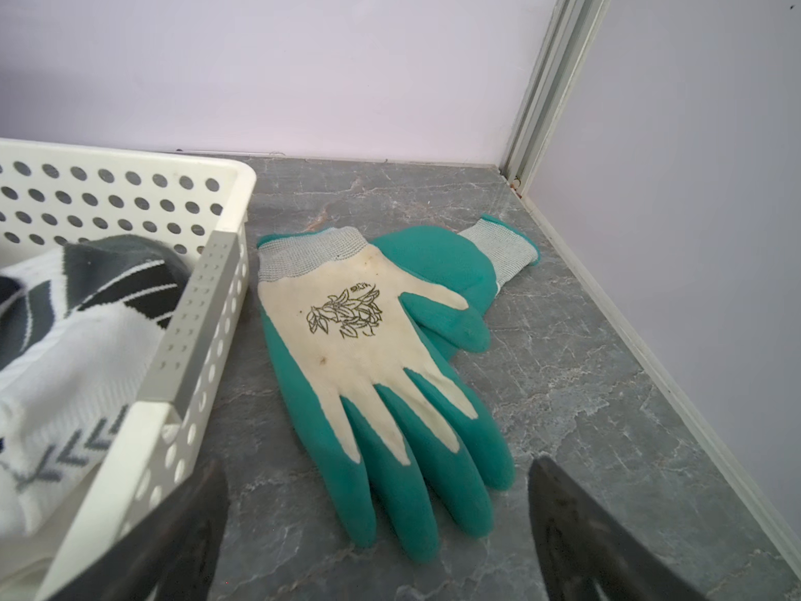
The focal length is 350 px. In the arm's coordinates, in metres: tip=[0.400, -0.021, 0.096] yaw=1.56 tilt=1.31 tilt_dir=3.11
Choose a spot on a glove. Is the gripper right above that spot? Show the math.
Glove: pixel (391, 424)
Where the gripper would land: (360, 557)
Gap right in the picture: about 0.012 m
Gap up in the picture: about 0.043 m
Picture right, in the arm's axes = (cos(yaw), sin(yaw)) = (cos(1.56), sin(1.56)) = (0.011, 1.000)
Picture up, in the arm's axes = (-sin(yaw), cos(yaw)) = (-1.000, 0.011)
Move = gap right * picture right + gap up * picture up = 0.012 * (0.011, 1.000) + 0.043 * (-1.000, 0.011) = (-0.043, 0.012) m
Goal = tip + move = (0.400, -0.021) + (-0.043, 0.012) = (0.357, -0.009) m
Length of the move = sqrt((-0.043)^2 + 0.012^2) = 0.045 m
Lined up (within 0.02 m)? 0.045 >= 0.02, so no
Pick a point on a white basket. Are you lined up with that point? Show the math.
White basket: pixel (10, 196)
Where the gripper would land: (360, 557)
Gap right in the picture: about -0.219 m
Gap up in the picture: about 0.145 m
Picture right, in the arm's axes = (cos(yaw), sin(yaw)) = (cos(1.56), sin(1.56)) = (0.011, 1.000)
Picture up, in the arm's axes = (-sin(yaw), cos(yaw)) = (-1.000, 0.011)
Move = gap right * picture right + gap up * picture up = -0.219 * (0.011, 1.000) + 0.145 * (-1.000, 0.011) = (-0.147, -0.217) m
Goal = tip + move = (0.400, -0.021) + (-0.147, -0.217) = (0.253, -0.238) m
Length of the move = sqrt((-0.147)^2 + (-0.217)^2) = 0.262 m
Lined up (within 0.02 m)? 0.262 >= 0.02, so no
